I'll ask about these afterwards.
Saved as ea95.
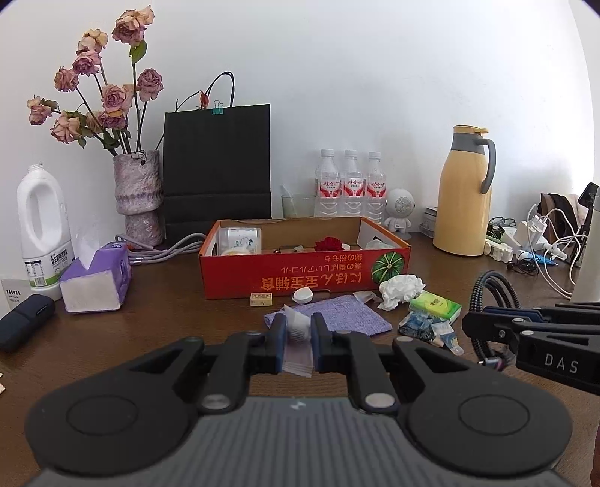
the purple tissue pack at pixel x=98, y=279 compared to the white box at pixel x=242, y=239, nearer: The purple tissue pack.
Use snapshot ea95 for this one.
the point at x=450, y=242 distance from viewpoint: 23.4 inches.
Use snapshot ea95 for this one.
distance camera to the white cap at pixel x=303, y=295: 15.6 inches.
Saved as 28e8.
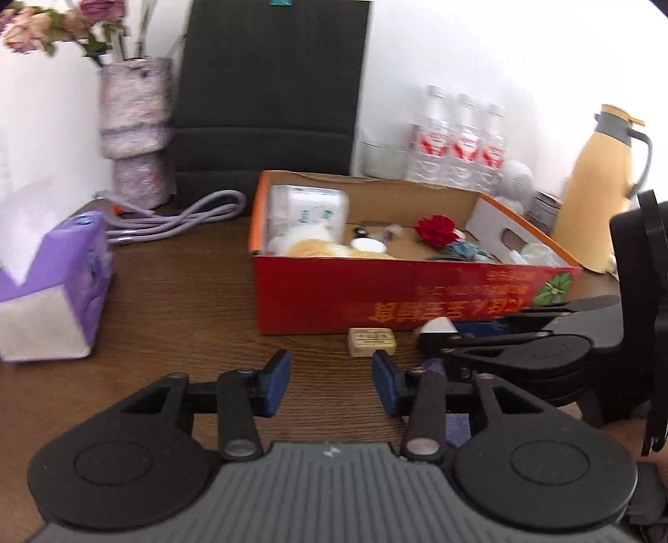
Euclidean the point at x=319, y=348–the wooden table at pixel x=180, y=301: 5.1 inches.
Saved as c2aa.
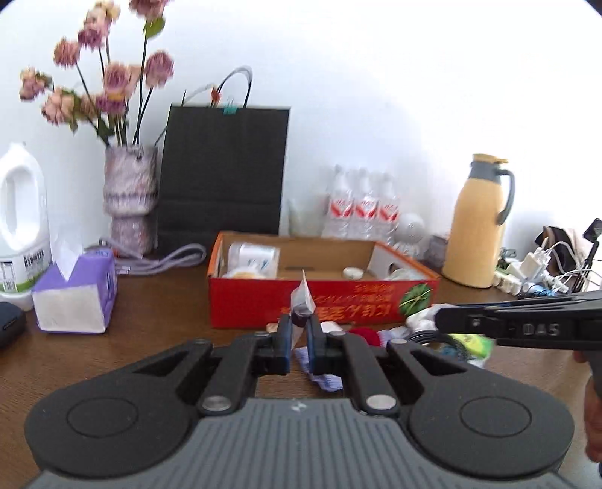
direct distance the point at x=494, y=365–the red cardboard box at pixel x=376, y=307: 7.4 inches.
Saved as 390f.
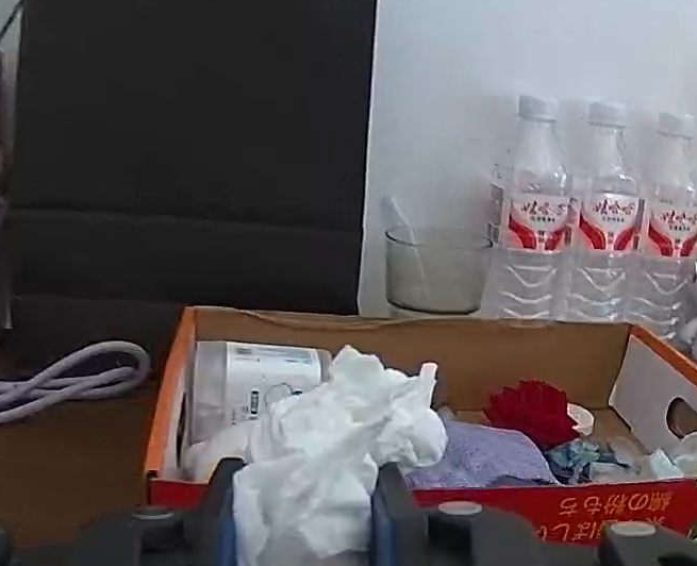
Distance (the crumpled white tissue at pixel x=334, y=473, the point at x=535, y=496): 8.9 inches.
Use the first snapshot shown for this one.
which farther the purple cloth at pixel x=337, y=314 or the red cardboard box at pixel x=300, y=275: The red cardboard box.
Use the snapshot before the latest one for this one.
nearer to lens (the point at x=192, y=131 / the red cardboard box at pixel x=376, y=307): The red cardboard box at pixel x=376, y=307.
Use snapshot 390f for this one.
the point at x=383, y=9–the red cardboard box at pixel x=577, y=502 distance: 16.8 inches.
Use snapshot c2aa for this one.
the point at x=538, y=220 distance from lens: 32.7 inches.
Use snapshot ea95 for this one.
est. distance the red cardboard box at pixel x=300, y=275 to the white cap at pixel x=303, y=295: 1.2 inches.
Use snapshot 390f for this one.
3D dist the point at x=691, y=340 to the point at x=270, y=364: 16.1 inches.
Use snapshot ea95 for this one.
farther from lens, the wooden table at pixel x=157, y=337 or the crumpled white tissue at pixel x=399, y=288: The crumpled white tissue.
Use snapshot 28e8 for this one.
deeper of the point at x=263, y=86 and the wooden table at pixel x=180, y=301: The point at x=263, y=86.
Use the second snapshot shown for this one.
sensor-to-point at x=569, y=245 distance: 17.4 inches.
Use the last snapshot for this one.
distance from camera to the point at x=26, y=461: 17.2 inches.
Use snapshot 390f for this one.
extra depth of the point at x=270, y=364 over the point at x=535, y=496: 5.0 inches.
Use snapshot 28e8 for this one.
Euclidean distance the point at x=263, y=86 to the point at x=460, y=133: 12.8 inches.
